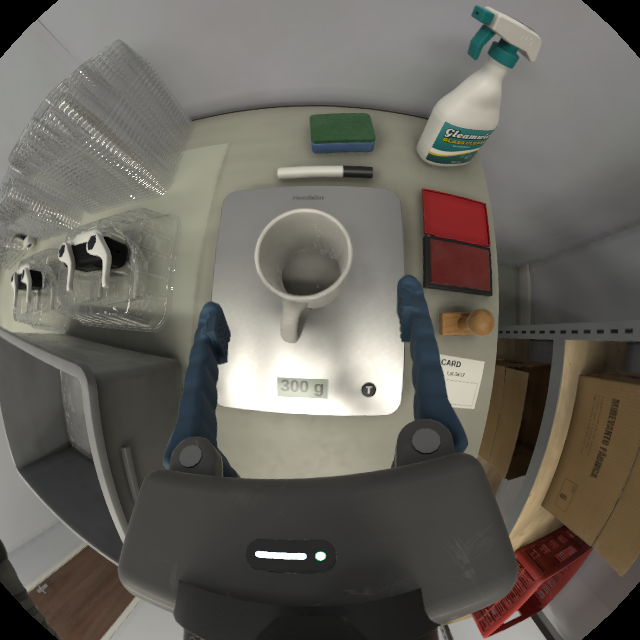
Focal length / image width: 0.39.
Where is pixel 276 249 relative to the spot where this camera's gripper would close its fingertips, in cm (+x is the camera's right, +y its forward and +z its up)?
(-3.5, 6.0, 6.0)

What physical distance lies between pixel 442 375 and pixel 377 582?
0.253 ft

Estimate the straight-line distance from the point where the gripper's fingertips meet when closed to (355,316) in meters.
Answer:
0.118

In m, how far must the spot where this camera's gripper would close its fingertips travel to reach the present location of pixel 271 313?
0.122

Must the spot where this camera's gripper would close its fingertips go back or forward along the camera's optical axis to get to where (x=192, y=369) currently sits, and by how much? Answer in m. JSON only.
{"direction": "back", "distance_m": 0.064}

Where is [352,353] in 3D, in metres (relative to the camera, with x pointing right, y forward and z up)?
(0.037, 0.282, -0.038)

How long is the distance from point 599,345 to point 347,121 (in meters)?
0.806

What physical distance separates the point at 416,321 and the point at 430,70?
0.410 metres

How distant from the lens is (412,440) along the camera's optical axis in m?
0.065

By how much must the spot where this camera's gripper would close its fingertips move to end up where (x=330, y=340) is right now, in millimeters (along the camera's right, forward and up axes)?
(20, 108, -33)

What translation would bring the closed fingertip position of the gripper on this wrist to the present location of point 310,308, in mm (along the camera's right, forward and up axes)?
(-3, 90, 3)

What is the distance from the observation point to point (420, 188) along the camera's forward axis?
12.34 inches

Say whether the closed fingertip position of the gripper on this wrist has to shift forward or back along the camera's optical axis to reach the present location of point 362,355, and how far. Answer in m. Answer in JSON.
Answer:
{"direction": "forward", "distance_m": 0.105}

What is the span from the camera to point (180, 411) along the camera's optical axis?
8.9cm

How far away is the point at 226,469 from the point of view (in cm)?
7.4

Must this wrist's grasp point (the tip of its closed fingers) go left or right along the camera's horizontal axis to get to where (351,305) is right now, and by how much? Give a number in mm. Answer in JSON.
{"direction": "right", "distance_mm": 44}

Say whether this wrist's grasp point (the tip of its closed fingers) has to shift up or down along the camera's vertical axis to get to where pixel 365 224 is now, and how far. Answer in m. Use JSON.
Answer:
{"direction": "up", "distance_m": 0.108}

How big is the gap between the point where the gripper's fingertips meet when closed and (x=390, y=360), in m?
0.148

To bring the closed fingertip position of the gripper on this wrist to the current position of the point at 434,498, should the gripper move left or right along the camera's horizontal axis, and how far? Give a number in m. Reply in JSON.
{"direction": "right", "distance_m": 0.033}

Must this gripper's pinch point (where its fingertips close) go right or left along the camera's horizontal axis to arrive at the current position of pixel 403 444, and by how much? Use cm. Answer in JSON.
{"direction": "right", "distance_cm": 3.2}
